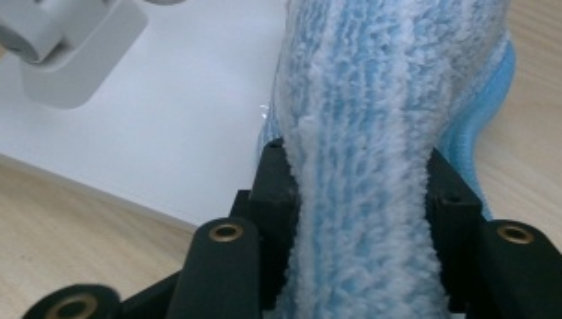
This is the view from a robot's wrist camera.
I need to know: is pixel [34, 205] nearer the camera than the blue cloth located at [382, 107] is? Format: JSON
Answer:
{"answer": false}
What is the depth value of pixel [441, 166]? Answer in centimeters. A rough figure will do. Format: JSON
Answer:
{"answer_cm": 8}
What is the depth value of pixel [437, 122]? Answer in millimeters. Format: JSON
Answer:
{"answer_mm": 79}
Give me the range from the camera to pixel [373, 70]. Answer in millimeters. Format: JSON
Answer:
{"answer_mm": 76}
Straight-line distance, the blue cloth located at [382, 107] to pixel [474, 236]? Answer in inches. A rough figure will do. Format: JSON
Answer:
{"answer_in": 1}
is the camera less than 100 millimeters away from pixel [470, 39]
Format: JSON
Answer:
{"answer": true}
